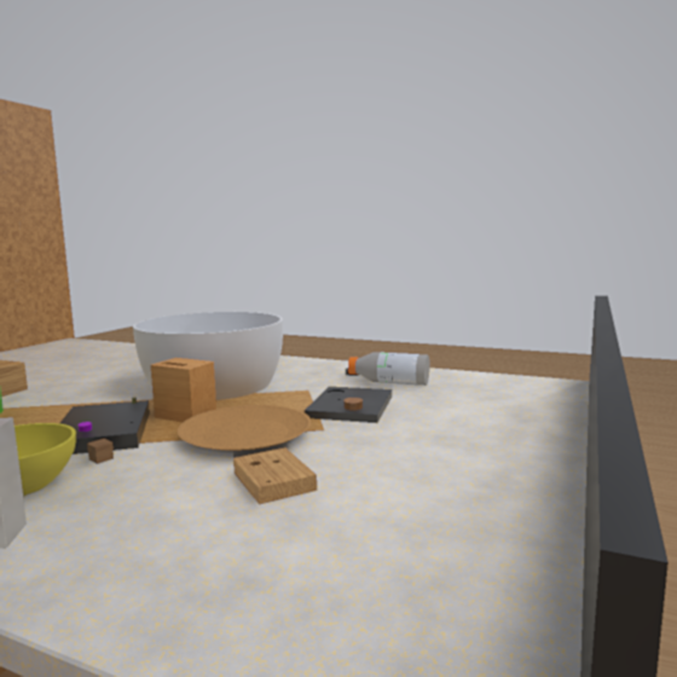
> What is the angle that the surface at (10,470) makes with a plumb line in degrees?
0
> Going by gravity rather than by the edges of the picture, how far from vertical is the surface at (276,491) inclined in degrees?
1
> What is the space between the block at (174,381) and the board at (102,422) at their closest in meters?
0.009
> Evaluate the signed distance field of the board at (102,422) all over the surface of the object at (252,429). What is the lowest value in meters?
0.046
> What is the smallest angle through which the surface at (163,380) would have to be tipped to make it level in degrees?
90
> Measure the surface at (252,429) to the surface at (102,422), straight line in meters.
0.193
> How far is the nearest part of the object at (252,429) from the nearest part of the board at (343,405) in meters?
0.010
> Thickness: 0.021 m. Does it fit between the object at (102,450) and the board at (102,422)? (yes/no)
No.
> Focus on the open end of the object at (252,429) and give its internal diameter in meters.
0.163
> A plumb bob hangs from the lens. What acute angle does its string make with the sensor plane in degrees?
10
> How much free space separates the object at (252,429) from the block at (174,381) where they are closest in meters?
0.007
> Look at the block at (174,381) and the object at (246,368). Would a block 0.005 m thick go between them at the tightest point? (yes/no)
Yes.
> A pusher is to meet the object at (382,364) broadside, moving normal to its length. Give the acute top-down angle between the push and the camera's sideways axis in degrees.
71
